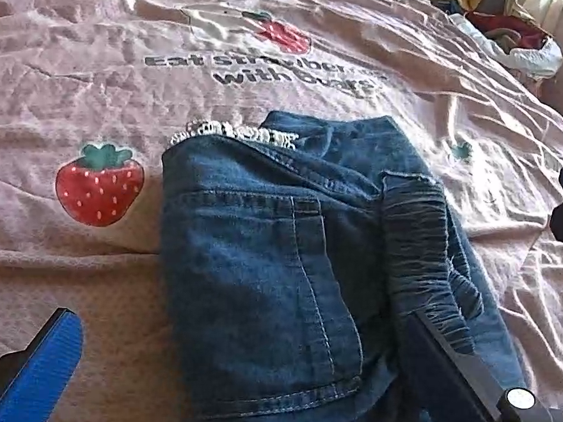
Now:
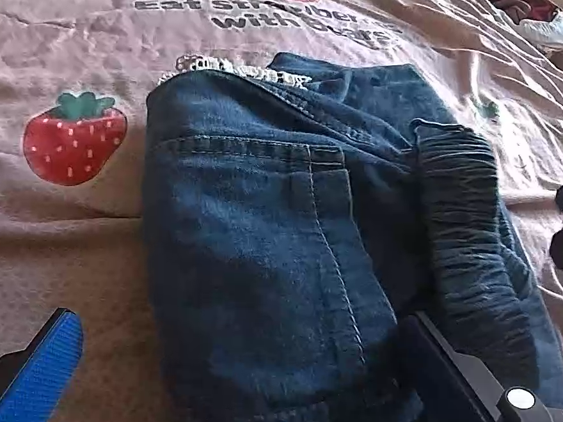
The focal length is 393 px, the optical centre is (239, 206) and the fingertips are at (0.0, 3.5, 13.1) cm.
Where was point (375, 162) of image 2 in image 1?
[346, 209]
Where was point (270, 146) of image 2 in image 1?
[262, 199]
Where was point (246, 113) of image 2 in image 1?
[243, 171]
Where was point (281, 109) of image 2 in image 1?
[271, 166]
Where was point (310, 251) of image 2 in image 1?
[292, 280]
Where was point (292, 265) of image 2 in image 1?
[278, 290]
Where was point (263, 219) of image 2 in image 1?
[257, 256]
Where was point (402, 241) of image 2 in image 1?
[367, 271]
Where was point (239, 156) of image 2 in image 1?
[238, 207]
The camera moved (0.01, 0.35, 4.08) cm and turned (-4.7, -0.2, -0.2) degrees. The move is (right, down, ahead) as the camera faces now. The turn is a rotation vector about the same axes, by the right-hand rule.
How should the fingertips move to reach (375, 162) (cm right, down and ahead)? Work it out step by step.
Match in image 1: (346, 209)
Lens distortion: too large to triangulate
Depth ~ 14.0 cm
Right of the camera ~ 5.1 cm
Down from the camera ~ -1.6 cm
From the fingertips = (right, down, depth) - fingertips = (5.1, -1.6, 14.0) - (0.0, 3.5, 13.1) = (5.1, -5.1, 0.9) cm
If I closed now, would that point be between the fingertips? no
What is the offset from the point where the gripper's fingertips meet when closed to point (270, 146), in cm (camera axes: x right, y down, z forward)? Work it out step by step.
Match in image 1: (262, 199)
Lens distortion: small
Without the rotation = (262, 199) rotated by (4.7, 0.2, 0.2) degrees = (264, 167)
Disparity in y = 167 - 146 = 21 px
Pixels from centre = 167 - 206 = -39 px
Depth = (focal length * move down - pixels from centre * move ahead) / disparity = (393 * 0.35 - (-39) * 4.08) / 21 = (137.55 - (-159.12)) / 21 = 296.67 / 21 = 14.1 cm
Right of the camera = (x - centre x) * depth / focal length = (270 - 239) * 14.1 / 393 = 1.1 cm
Down from the camera = (y - centre y) * depth / focal length = (146 - 206) * 14.1 / 393 = -2.2 cm
From the fingertips = (right, down, depth) - fingertips = (1.1, -2.2, 14.1) - (0.0, 3.5, 13.1) = (1.1, -5.7, 1.0) cm
If I closed now, would that point be between the fingertips? no
